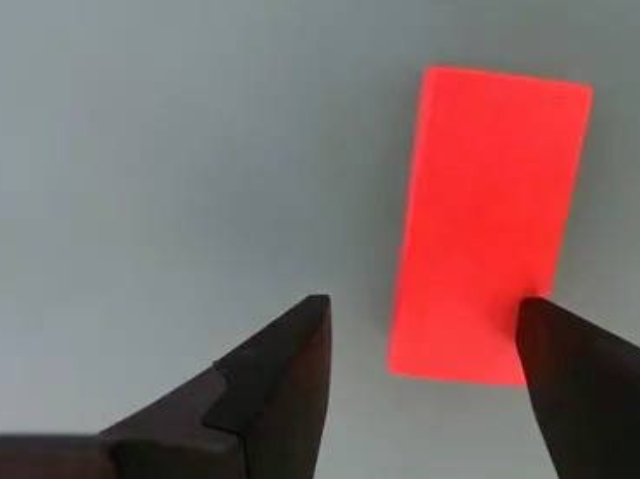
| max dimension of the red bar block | 64 millimeters |
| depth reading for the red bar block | 112 millimeters |
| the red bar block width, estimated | 32 millimeters |
